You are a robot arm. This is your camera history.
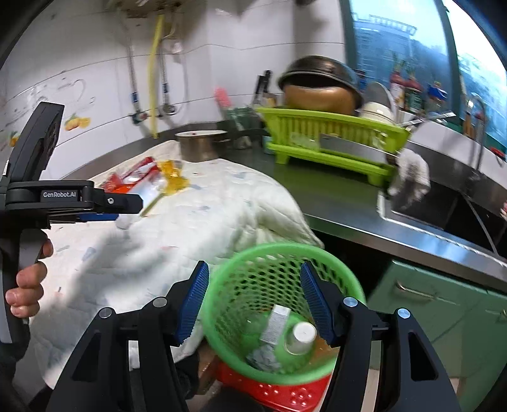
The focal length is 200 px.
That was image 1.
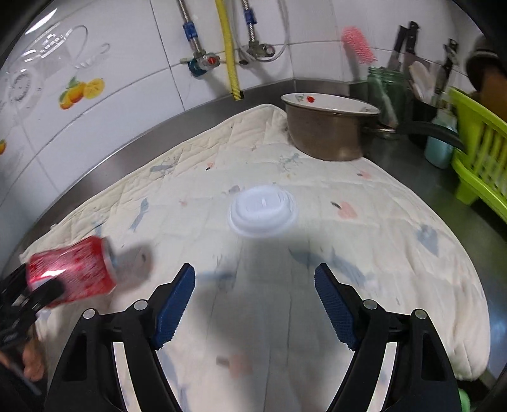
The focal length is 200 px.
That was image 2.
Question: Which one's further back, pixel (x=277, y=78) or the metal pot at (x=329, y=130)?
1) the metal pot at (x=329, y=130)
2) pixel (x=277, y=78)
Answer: 2

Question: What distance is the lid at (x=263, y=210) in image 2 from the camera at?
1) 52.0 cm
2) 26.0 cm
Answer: 2

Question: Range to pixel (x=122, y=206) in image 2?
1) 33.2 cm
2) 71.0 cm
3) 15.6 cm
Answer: 1

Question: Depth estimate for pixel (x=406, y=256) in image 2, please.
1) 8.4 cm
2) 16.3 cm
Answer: 2

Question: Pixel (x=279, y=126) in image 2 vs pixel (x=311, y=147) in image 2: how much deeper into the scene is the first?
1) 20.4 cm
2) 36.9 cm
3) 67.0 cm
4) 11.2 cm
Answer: 4

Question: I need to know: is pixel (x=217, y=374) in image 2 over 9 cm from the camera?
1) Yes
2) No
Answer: 1

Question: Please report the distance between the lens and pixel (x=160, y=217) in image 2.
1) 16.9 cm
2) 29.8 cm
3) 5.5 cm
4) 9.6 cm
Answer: 2

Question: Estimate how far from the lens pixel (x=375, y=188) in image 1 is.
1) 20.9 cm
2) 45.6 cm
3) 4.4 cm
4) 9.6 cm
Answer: 2

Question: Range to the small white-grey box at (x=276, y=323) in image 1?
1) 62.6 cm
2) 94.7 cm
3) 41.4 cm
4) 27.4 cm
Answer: 3

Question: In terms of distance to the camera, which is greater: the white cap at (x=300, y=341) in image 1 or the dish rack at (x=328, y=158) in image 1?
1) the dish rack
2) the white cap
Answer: 1

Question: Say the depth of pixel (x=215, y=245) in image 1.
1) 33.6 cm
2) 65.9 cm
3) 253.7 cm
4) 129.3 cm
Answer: 1

